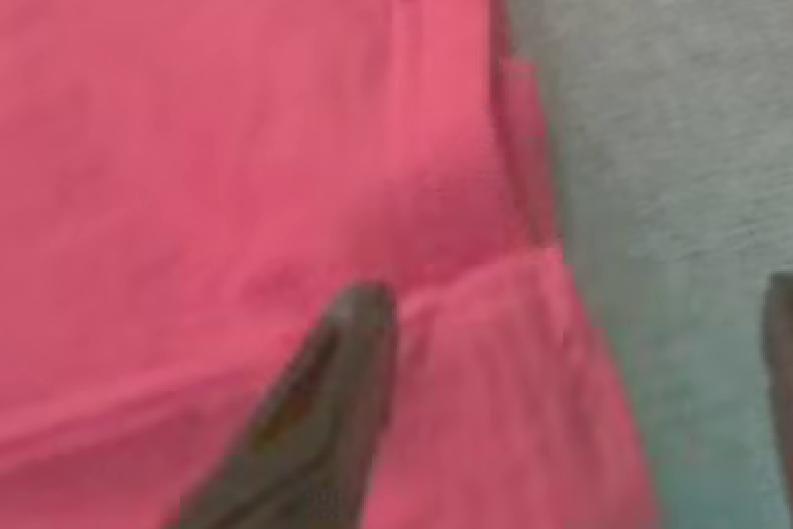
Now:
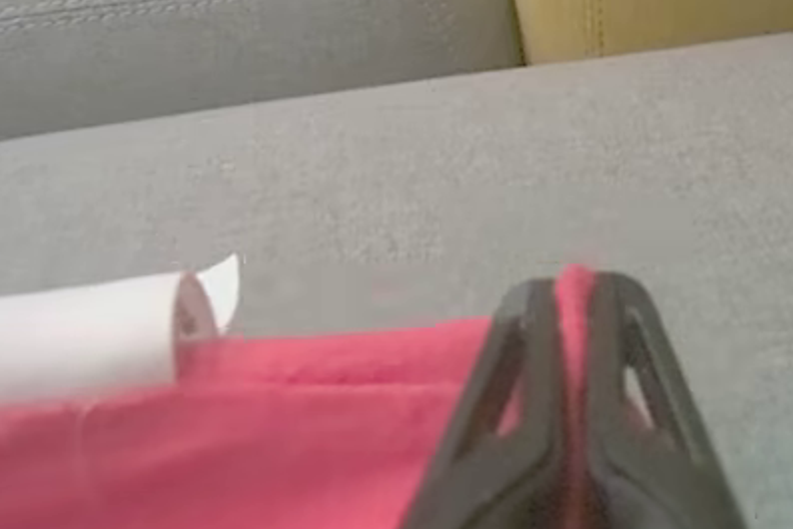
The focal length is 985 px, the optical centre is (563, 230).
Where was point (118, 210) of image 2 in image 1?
out of view
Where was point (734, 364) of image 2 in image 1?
out of view
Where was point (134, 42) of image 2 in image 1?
out of view
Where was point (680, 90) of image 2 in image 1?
out of view
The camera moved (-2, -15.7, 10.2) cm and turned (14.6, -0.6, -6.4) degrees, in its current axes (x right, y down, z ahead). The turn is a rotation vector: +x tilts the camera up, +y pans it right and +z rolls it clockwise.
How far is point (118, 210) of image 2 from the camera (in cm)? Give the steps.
Same point in image 1: out of view, so can't triangulate
Estimated depth ≈ 26.8 cm
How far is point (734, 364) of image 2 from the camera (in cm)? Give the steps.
Same point in image 1: out of view, so can't triangulate
Estimated depth ≈ 21.5 cm
